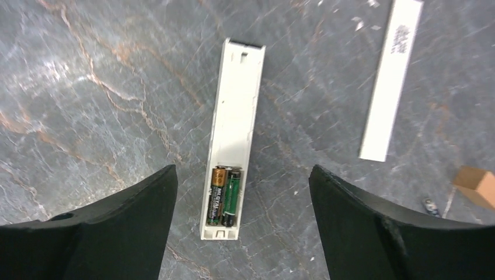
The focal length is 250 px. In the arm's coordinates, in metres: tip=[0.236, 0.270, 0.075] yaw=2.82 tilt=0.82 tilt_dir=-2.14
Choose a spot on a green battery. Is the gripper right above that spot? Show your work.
Green battery: at (234, 173)
Where the gripper would land: (230, 158)
Error right in the image ≈ 0.003 m
Error up in the image ≈ -0.013 m
Image right, in the arm's axes = (cos(yaw), sin(yaw)) = (cos(2.82), sin(2.82)) = (-0.949, 0.316)
Image up, in the arm's axes = (-sin(yaw), cos(yaw)) = (-0.316, -0.949)
Move = error right × image right + error up × image up = 0.003 × (-0.949, 0.316) + (-0.013) × (-0.316, -0.949) = (0.001, 0.013) m
Target = tip + move = (0.236, 0.270) + (0.001, 0.013) = (0.237, 0.283) m
Length of the move = √(0.001² + 0.013²) = 0.013 m
Lined up (within 0.02 m)? 0.013 < 0.02, so yes
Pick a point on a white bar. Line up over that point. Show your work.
White bar: at (384, 115)
Where the gripper would land: (230, 158)
Error right in the image ≈ 0.153 m
Error up in the image ≈ 0.032 m
Image right, in the arm's axes = (cos(yaw), sin(yaw)) = (cos(2.82), sin(2.82)) = (-0.949, 0.316)
Image up, in the arm's axes = (-sin(yaw), cos(yaw)) = (-0.316, -0.949)
Move = error right × image right + error up × image up = 0.153 × (-0.949, 0.316) + 0.032 × (-0.316, -0.949) = (-0.155, 0.018) m
Target = tip + move = (0.236, 0.270) + (-0.155, 0.018) = (0.081, 0.288) m
Length of the move = √((-0.155)² + 0.018²) = 0.156 m
Lined up already (within 0.02 m)? 0.156 ≥ 0.02, so no
